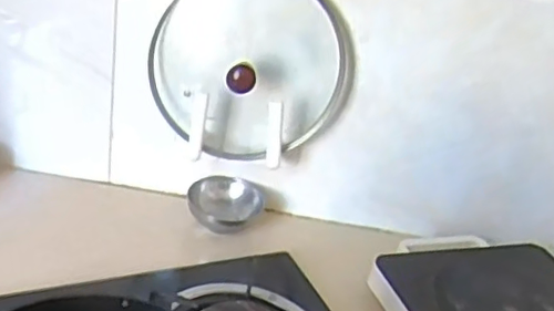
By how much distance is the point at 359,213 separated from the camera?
1151 millimetres

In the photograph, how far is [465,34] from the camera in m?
0.955

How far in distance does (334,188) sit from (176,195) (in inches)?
10.44

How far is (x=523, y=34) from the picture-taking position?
3.140ft

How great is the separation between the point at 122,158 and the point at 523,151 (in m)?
0.601

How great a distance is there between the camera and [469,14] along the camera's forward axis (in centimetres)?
94.1

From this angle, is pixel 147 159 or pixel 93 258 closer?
pixel 93 258

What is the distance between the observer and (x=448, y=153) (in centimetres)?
105.1

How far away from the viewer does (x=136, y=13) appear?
3.087ft

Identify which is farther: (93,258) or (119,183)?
(119,183)

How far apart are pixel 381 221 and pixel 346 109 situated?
0.780ft

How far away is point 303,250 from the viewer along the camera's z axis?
100.3cm

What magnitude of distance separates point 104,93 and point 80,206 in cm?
18.4

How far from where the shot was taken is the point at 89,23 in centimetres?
94.6

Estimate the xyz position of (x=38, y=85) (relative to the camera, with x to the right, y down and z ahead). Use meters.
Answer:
(-0.375, -0.113, 1.003)

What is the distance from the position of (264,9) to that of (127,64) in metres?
0.214

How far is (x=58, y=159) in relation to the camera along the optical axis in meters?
1.063

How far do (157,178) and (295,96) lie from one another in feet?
0.886

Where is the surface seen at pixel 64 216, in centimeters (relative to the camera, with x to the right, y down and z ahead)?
(-33.2, 9.4, 99.2)

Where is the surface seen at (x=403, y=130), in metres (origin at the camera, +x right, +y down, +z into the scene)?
(0.178, -0.034, 1.021)

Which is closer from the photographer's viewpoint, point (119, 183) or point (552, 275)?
point (552, 275)
